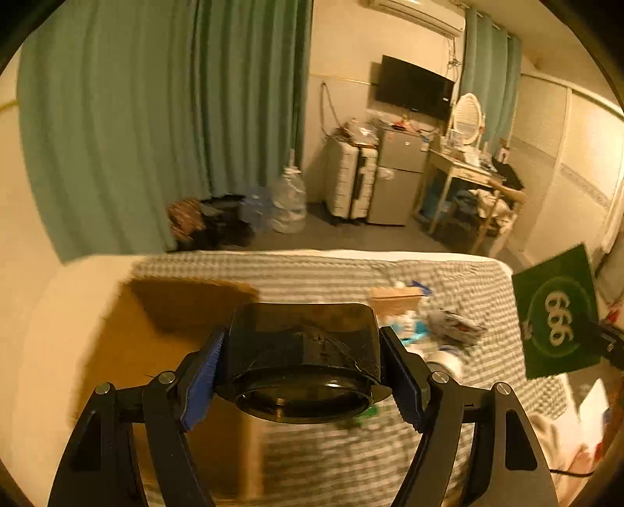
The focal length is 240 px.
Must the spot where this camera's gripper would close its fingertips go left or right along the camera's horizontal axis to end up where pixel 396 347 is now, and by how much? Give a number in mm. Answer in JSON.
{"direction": "right", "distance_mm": 38}

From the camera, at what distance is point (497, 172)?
4.901 feet

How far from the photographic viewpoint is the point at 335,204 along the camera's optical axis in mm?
1733

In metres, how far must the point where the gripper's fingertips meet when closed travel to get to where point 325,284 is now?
0.39

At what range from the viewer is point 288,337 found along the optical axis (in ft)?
0.28

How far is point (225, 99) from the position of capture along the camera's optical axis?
149.5 cm

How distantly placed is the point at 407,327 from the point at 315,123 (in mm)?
1786

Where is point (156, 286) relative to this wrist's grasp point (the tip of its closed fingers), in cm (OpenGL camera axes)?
(-21.7, 0.5, -17.8)

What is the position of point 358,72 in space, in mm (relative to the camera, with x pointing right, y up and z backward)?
(438, 1512, -1383)

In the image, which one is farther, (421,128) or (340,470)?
(421,128)

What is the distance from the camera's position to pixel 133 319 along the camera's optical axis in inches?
11.94

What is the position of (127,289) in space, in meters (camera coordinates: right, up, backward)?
(-0.266, -0.034, -0.293)

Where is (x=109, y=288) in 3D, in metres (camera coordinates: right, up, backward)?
(-0.477, -0.054, -0.451)

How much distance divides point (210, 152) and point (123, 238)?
4.059 feet

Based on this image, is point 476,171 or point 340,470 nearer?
point 340,470

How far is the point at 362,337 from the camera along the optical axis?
89 mm

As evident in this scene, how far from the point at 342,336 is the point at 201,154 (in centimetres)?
206.7

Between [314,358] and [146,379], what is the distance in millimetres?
394

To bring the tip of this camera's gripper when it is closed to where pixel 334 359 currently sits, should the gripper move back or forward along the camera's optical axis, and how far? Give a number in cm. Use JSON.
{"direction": "back", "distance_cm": 5.1}

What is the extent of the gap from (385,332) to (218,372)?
7.4 cm

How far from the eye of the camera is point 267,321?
9.3cm

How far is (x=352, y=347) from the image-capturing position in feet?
0.28

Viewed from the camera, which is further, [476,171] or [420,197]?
[420,197]

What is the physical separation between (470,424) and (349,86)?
81.23 inches

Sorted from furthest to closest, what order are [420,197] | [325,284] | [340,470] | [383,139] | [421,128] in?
[420,197] > [421,128] > [383,139] > [325,284] > [340,470]

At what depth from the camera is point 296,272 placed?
1.705ft

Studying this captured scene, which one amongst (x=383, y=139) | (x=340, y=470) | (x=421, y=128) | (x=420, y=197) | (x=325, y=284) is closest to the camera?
(x=340, y=470)
